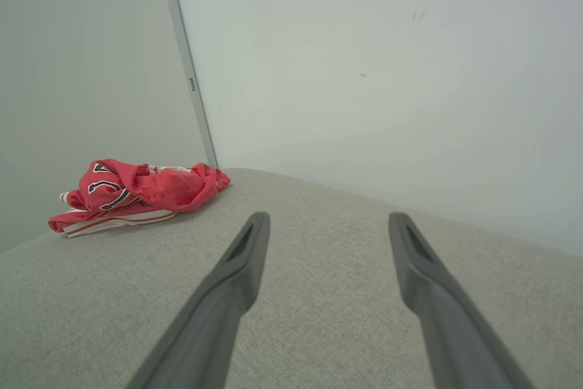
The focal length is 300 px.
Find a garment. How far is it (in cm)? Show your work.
Pixel: (136, 191)
Endpoints: (132, 164), (143, 224)
Apparent size = sqrt((143 - 132)^2 + (224 - 164)^2) = 61 px
Actual size: about 8.1 cm
Distance = focal length * actual size / apparent size = 300 * 8.1 / 61 = 39.8 cm
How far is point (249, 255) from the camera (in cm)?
8.7
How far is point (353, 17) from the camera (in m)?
0.549
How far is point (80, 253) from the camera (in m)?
0.364
